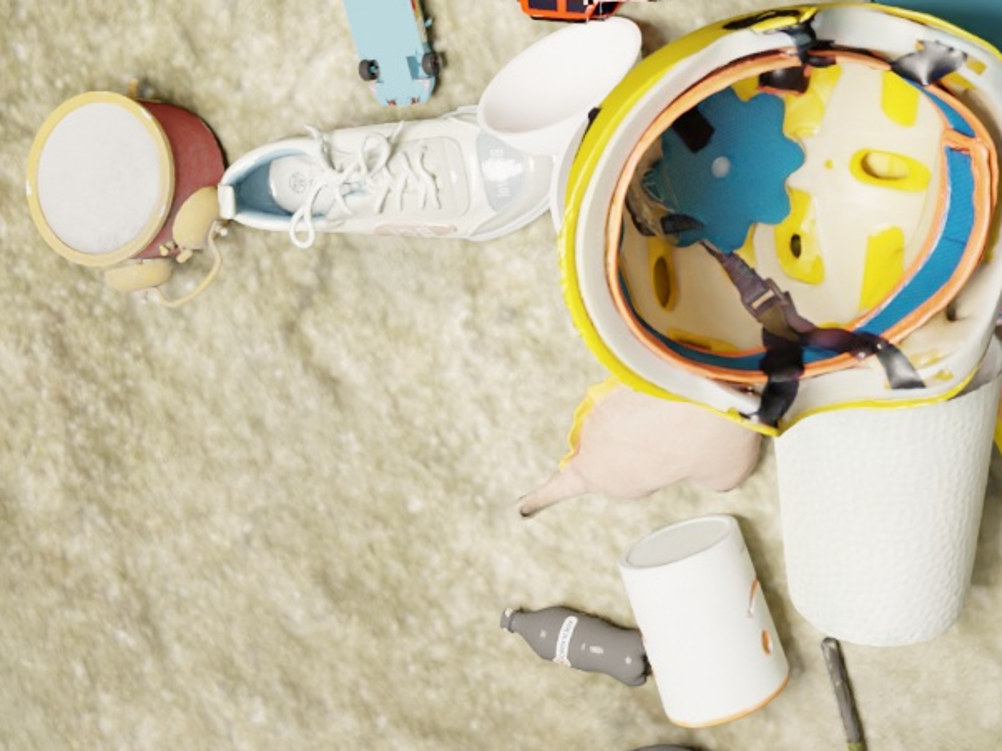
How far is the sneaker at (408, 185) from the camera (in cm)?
97.5
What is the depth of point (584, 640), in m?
1.010
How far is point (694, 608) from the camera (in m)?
0.920
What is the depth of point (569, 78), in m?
0.898
